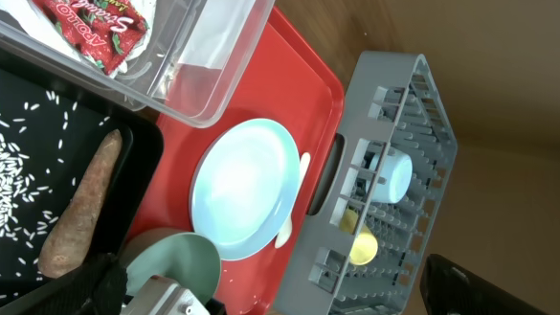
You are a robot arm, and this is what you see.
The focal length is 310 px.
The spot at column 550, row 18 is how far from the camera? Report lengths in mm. It's about 478 mm away.
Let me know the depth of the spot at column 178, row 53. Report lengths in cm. The depth is 27.9 cm.
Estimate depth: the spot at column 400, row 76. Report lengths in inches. Somewhere near 19.7 in.
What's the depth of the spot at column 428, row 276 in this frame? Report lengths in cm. About 9.2 cm.
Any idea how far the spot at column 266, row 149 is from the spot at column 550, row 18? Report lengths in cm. Best guess: 47.9 cm.
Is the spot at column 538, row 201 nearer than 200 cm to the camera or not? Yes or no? Yes
